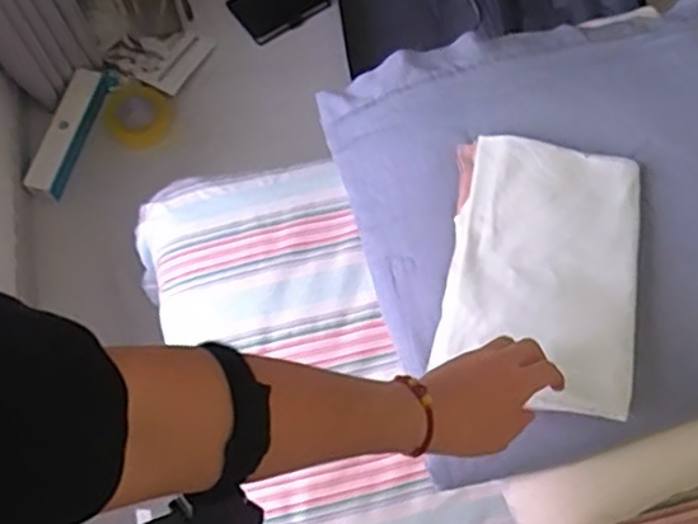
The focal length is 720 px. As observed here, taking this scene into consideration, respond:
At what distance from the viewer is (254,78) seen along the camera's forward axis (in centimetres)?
176.1

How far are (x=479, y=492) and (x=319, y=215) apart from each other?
0.442 meters

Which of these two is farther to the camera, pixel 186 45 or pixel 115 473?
pixel 186 45

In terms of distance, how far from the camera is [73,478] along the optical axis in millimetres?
352

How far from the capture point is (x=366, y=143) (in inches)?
33.10

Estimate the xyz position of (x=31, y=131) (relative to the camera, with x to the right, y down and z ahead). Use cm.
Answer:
(-70.1, -28.8, 164.1)

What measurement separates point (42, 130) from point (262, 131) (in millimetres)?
483

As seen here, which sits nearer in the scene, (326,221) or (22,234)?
(326,221)

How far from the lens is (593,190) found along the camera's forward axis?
2.495ft

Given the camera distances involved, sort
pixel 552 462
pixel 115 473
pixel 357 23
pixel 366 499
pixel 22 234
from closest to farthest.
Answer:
pixel 115 473
pixel 552 462
pixel 366 499
pixel 22 234
pixel 357 23

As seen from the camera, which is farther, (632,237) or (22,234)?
(22,234)

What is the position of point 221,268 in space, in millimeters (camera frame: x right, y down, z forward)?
(-180, 10, 1042)

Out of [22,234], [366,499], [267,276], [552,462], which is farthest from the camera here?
[22,234]

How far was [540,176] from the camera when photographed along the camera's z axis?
0.763m

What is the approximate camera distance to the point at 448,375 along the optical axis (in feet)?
1.923

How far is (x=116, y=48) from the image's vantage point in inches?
67.13

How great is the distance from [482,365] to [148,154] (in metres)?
1.283

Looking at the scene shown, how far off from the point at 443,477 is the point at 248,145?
3.828 ft

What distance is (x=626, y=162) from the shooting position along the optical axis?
0.777m

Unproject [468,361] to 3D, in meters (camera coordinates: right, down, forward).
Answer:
(0.099, 0.083, 0.595)

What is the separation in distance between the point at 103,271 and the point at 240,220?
0.685 meters

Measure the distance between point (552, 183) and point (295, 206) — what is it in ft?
1.396

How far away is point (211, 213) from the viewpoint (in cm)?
108.1
